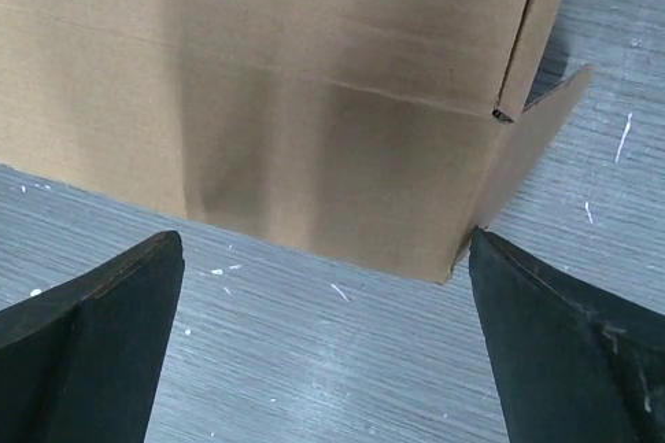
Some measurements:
the box at (270, 39) offset left or right (centimeters): 1 left
measured depth of the box at (270, 39) (centimeters): 12
